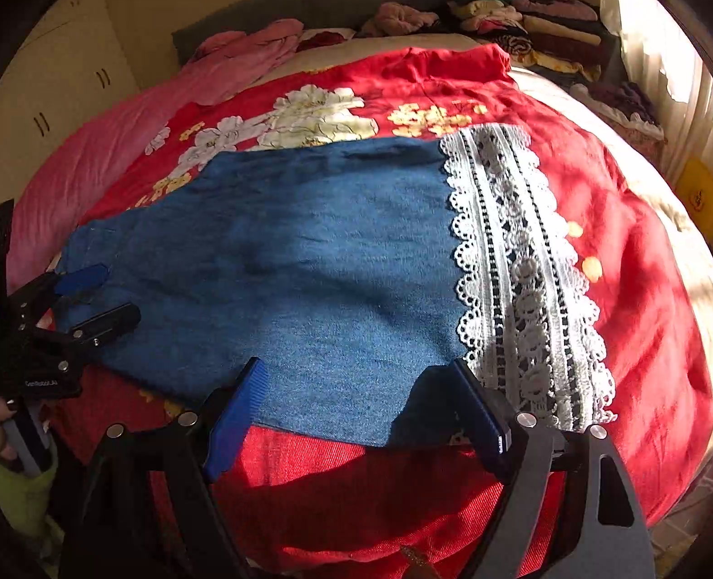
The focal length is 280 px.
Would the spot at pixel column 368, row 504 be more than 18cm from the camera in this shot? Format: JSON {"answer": false}
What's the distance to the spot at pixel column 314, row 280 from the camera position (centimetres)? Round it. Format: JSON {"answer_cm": 15}
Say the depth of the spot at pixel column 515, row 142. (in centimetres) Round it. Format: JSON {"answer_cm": 15}
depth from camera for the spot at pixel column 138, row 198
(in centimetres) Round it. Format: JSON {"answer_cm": 31}
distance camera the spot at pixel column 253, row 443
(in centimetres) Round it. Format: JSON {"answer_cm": 11}
